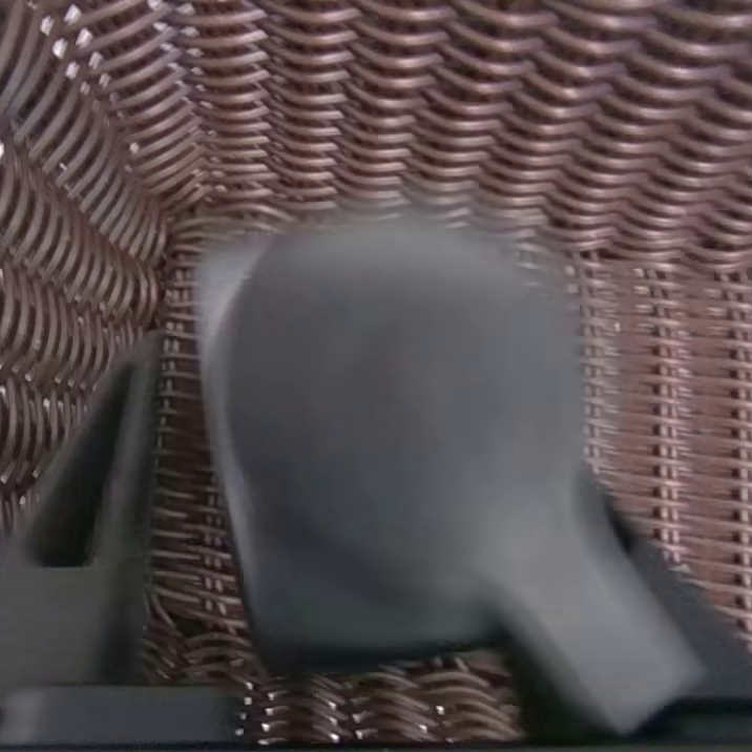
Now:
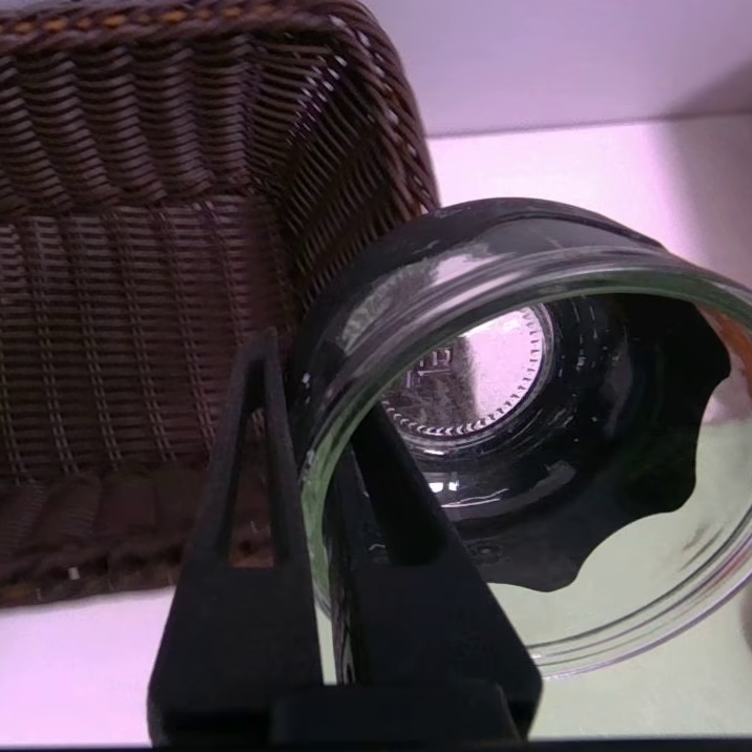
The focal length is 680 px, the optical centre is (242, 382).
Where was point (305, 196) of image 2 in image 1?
out of view
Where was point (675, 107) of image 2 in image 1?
out of view
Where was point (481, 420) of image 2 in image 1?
out of view
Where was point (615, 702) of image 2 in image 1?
out of view
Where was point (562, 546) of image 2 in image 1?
out of view
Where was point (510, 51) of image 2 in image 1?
out of view
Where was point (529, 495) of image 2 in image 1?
out of view
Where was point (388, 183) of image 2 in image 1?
out of view
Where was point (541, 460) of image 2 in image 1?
out of view
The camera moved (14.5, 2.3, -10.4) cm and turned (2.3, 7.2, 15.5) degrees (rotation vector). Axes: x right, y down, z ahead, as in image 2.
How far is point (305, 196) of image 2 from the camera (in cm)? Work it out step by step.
In image 1: out of view, so can't triangulate
Depth by eye ≈ 30.0 cm
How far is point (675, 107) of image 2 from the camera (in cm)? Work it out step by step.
In image 1: out of view, so can't triangulate
Depth by eye ≈ 35.2 cm
